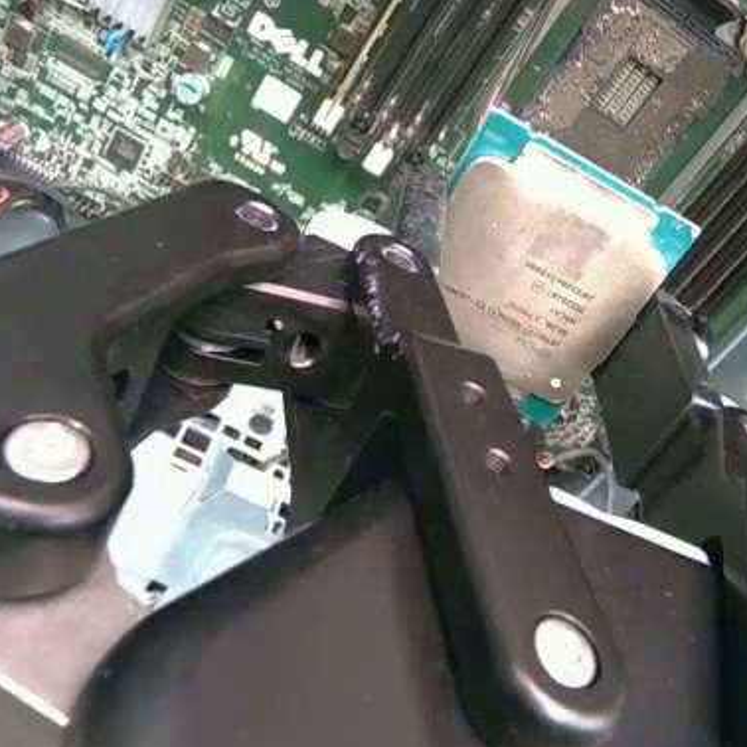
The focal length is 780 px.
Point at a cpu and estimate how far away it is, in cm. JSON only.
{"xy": [556, 259], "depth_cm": 14.2}
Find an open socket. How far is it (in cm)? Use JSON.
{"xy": [645, 62], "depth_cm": 25.3}
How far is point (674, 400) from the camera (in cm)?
12.8
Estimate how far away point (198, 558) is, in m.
0.254
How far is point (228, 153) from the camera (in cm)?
27.3
